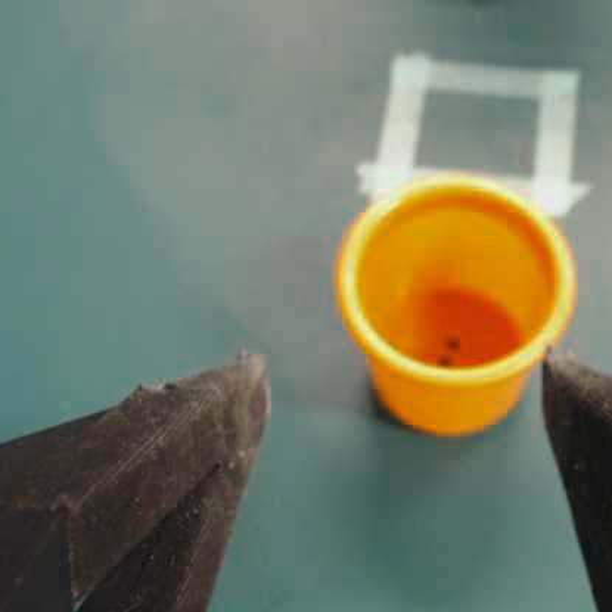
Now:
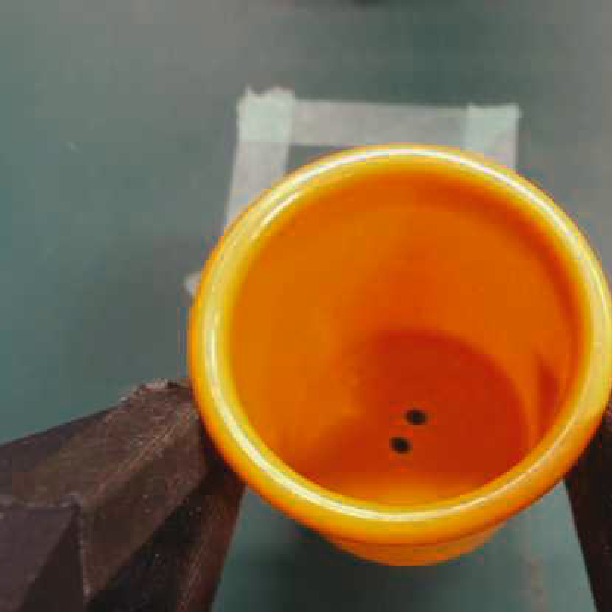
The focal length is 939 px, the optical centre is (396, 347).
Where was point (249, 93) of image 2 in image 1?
[399, 57]
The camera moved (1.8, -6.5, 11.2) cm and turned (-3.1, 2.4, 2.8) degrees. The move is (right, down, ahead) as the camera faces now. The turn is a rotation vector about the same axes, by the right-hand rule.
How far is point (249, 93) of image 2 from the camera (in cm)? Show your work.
In image 1: (399, 57)
Lens distortion: small
Without the rotation = (399, 57) rotated by (3.1, -2.4, -2.8) degrees = (344, 1)
Disparity in x = 344 - 249 = 95 px
Pixels from centre = 344 - 396 = -52 px
Depth = (focal length * move right - pixels from centre * move ahead) / disparity = (939 * 1.8 - (-52) * 11.2) / 95 = (1690.2 - (-582.4)) / 95 = 2272.6 / 95 = 23.9 cm
